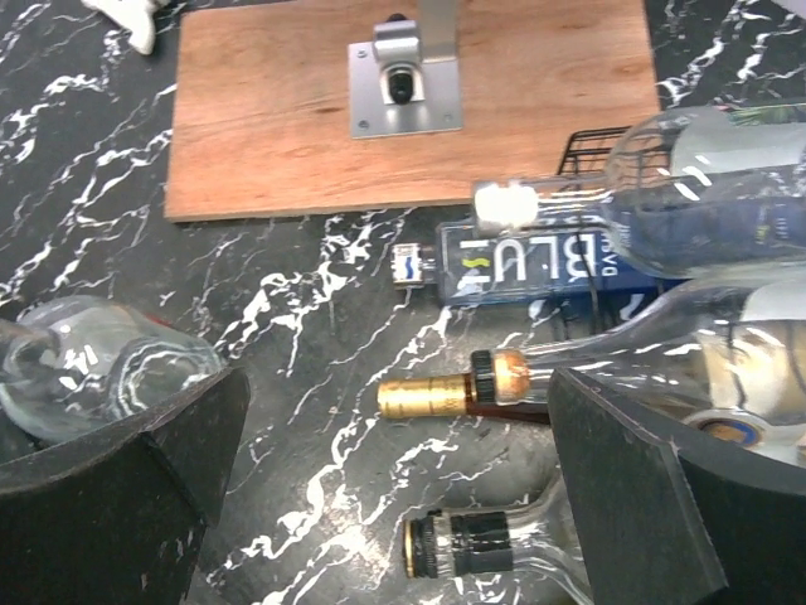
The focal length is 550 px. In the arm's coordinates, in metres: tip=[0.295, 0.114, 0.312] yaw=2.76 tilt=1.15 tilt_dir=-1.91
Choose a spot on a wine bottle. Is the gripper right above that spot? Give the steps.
Wine bottle: at (782, 182)
Spot straight below the gripper: (432, 432)
Error right in the picture ≈ 0.176 m
Error up in the picture ≈ 0.103 m
Picture right, in the arm's axes = (cos(yaw), sin(yaw)) = (cos(2.76), sin(2.76)) = (-0.928, 0.372)
Picture up, in the arm's axes = (-sin(yaw), cos(yaw)) = (-0.372, -0.928)
Move = error right · picture right + error up · picture up = 0.176 · (-0.928, 0.372) + 0.103 · (-0.372, -0.928) = (-0.202, -0.030) m
New position = tip + move = (0.295, 0.114) + (-0.202, -0.030) = (0.093, 0.084) m
Distance to move = √((-0.202)² + (-0.030)²) = 0.204 m
Lined up (within 0.02 m)? 0.204 ≥ 0.02, so no
